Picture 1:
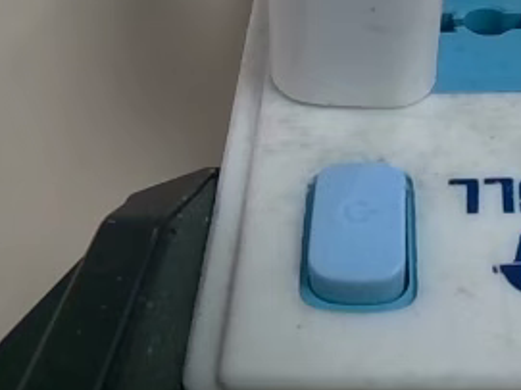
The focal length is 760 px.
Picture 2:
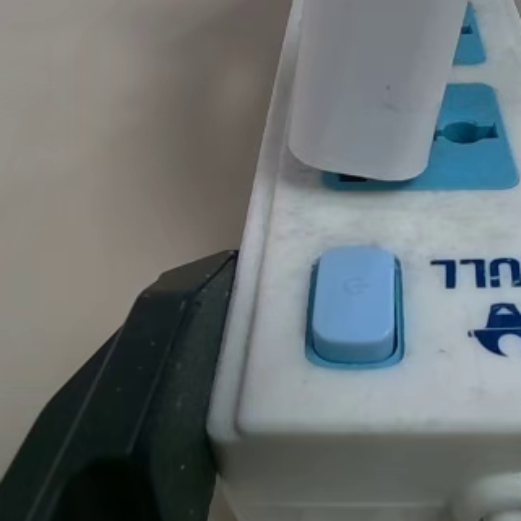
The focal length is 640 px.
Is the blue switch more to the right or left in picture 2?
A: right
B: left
A
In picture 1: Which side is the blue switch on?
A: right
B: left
A
